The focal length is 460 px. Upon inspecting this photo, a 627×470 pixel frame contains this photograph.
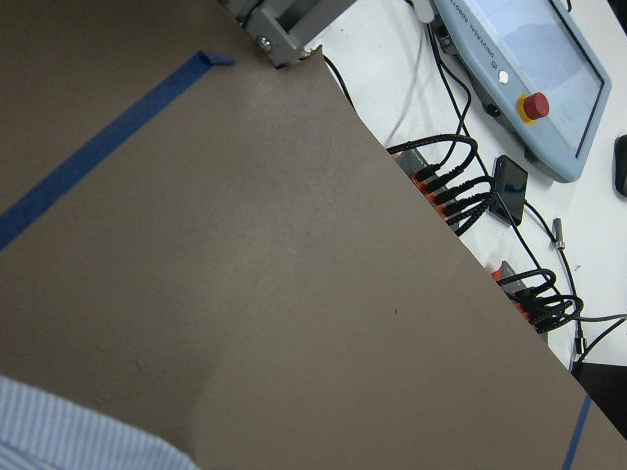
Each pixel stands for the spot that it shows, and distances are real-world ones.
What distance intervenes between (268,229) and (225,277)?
0.118 ft

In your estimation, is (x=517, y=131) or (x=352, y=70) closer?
(x=352, y=70)

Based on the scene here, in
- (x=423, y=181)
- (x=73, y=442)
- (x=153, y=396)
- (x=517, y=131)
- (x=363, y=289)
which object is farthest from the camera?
(x=517, y=131)

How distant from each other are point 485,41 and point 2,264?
490 mm

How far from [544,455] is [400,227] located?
220 millimetres

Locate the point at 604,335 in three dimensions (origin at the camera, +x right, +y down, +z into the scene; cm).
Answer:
(35.2, 12.2, 55.9)

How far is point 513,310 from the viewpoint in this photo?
1.182 ft

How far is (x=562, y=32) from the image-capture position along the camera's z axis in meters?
0.593

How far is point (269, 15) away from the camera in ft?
0.769

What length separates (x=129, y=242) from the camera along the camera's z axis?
211 mm

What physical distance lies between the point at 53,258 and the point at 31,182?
0.033m

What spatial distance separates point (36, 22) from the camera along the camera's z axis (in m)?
0.201

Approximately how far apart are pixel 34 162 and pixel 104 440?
0.393 ft

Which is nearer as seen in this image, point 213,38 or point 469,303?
point 213,38

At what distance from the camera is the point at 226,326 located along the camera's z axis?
9.12 inches

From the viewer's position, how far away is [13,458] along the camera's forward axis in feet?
0.566

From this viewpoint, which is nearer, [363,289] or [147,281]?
[147,281]

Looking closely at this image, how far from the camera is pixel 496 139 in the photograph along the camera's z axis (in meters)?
0.536

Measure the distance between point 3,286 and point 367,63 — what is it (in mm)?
362

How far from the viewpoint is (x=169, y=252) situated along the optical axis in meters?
0.221

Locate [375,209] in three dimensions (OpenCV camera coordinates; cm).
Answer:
(4.0, -1.6, 29.5)

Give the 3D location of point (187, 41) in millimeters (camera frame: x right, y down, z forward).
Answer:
(-65, -100, 239)

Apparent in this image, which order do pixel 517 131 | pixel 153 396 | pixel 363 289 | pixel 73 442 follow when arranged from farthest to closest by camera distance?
1. pixel 517 131
2. pixel 363 289
3. pixel 153 396
4. pixel 73 442
